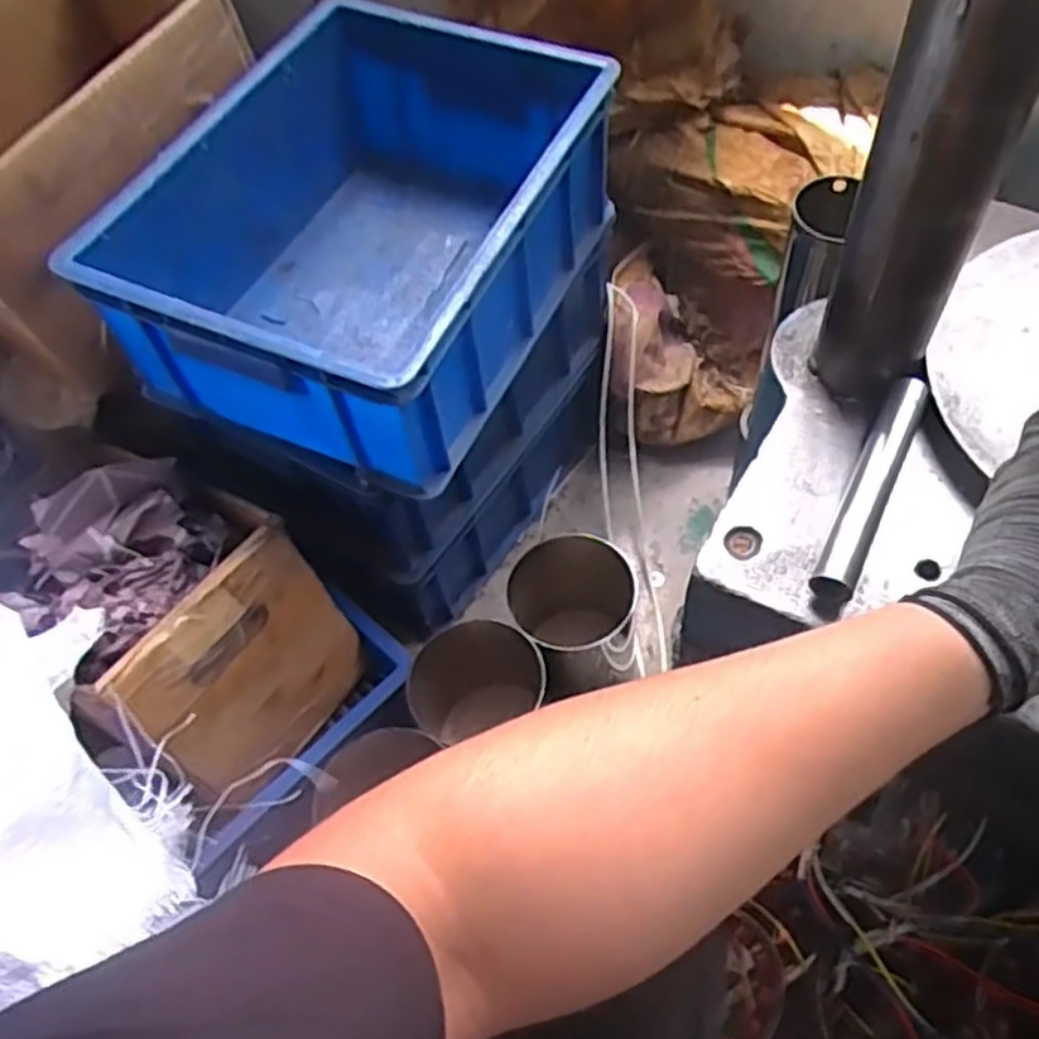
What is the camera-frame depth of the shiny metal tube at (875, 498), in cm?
48.1
